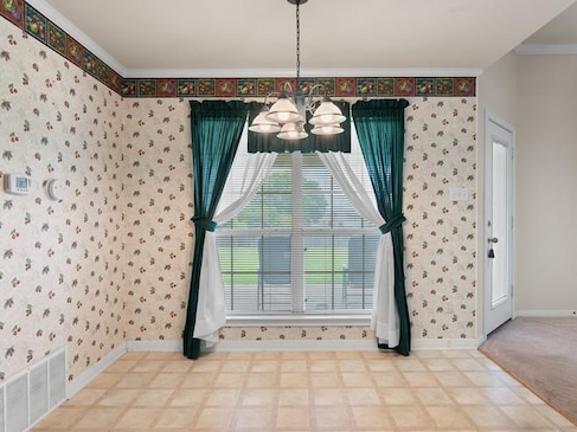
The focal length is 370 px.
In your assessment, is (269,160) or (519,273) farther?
(519,273)

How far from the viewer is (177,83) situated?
11.5 ft

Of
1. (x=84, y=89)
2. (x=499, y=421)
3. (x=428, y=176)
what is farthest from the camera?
(x=428, y=176)

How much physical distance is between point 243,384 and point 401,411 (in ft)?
3.84

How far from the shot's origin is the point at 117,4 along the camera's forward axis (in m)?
2.39

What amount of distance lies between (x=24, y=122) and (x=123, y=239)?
1.46 metres

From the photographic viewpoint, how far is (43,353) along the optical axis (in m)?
2.42

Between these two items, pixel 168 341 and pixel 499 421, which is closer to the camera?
pixel 499 421

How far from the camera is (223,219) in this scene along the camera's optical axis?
3.48 m

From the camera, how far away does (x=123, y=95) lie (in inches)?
138

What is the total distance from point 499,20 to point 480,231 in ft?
5.93

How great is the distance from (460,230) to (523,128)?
5.63 ft

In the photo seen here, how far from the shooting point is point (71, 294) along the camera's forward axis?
273cm

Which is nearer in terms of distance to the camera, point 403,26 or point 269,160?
point 403,26

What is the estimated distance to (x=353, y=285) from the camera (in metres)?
3.56

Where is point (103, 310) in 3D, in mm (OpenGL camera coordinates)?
(-1569, -809, -3178)

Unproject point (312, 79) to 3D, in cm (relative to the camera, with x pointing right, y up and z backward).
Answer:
(23, 128, -351)

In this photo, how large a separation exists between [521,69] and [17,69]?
4758 mm

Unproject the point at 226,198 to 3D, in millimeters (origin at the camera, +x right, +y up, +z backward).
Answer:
(-581, 166, -3529)

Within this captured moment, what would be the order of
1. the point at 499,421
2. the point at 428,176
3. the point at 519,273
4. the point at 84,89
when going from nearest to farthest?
the point at 499,421 < the point at 84,89 < the point at 428,176 < the point at 519,273

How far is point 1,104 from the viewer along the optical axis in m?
2.10

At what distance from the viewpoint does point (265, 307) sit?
11.8ft

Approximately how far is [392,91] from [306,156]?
1015 mm
